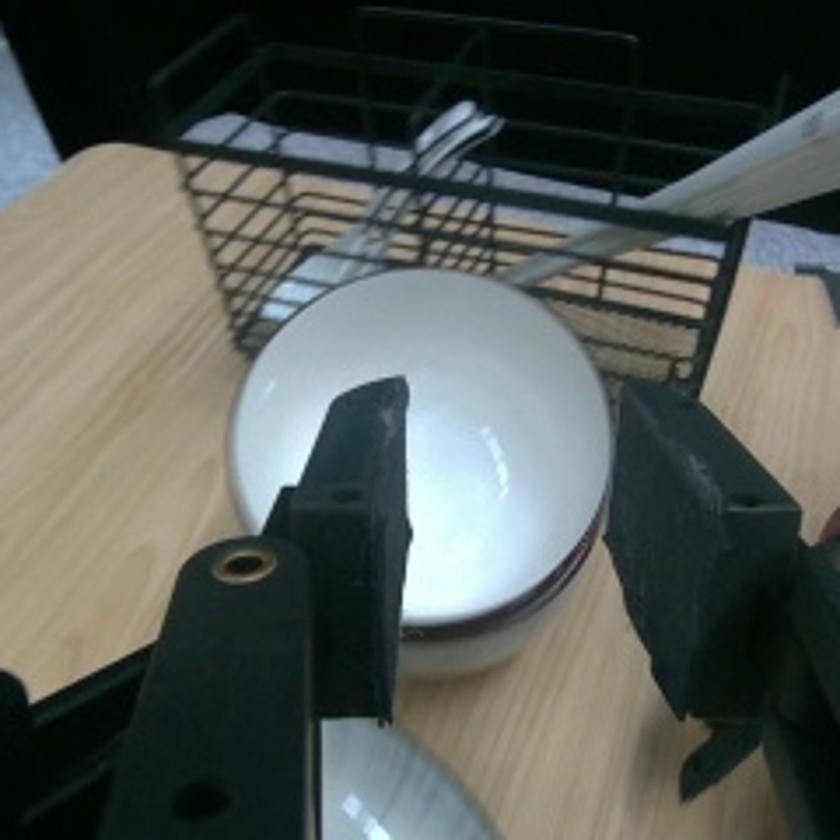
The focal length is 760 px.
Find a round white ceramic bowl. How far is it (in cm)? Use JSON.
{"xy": [439, 327], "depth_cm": 24.3}
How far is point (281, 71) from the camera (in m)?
1.384
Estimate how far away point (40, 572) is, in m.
0.305
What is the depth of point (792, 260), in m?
1.437
